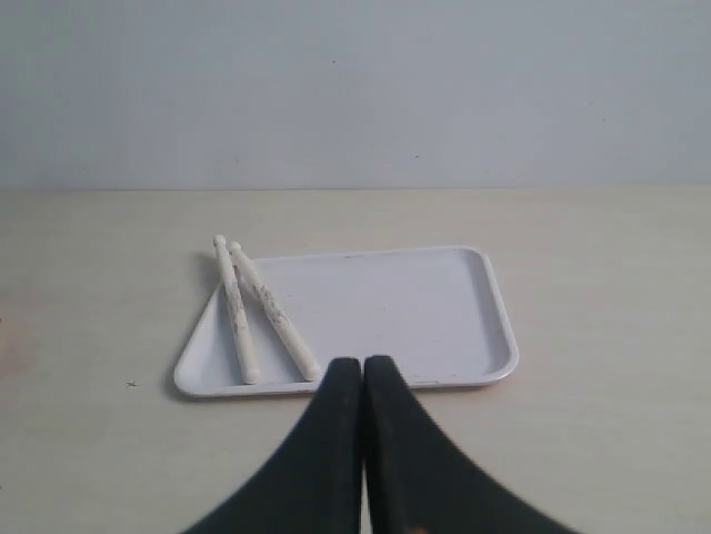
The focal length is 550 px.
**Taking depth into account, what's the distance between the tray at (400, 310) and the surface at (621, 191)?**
about 0.336 m

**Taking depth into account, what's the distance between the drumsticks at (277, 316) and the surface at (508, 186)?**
about 0.356 m

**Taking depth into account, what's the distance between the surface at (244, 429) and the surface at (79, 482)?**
about 0.108 m

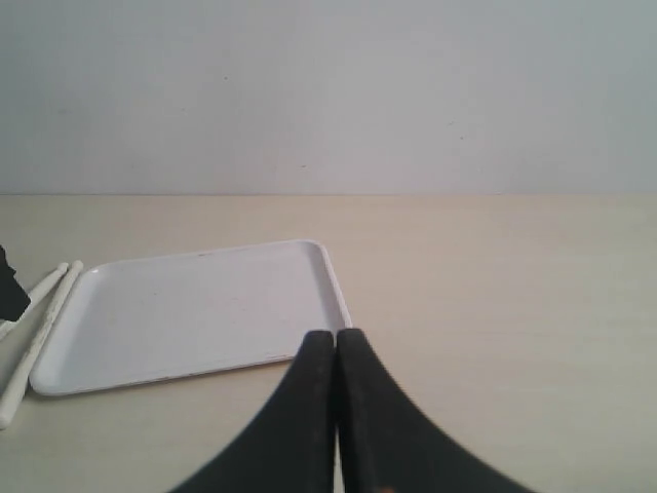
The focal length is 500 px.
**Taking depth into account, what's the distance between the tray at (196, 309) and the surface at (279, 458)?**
about 0.427 m

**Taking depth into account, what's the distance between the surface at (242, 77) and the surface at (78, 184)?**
about 0.312 m

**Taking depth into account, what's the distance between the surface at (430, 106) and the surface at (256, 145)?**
about 0.236 m

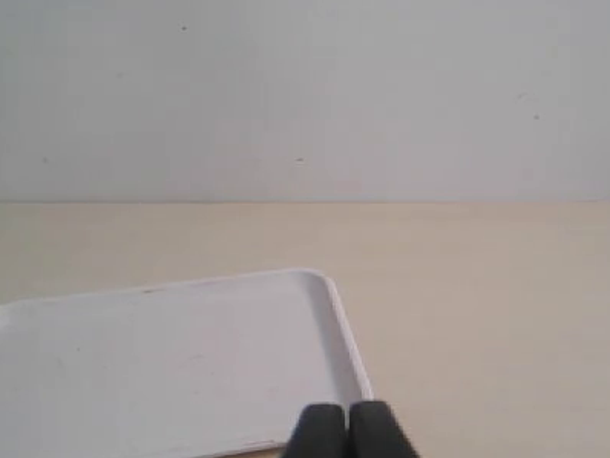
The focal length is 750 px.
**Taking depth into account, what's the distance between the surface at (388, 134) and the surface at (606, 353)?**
about 0.285 m

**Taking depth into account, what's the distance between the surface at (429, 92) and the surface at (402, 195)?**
about 0.102 m

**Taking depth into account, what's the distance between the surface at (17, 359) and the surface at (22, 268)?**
about 0.147 m

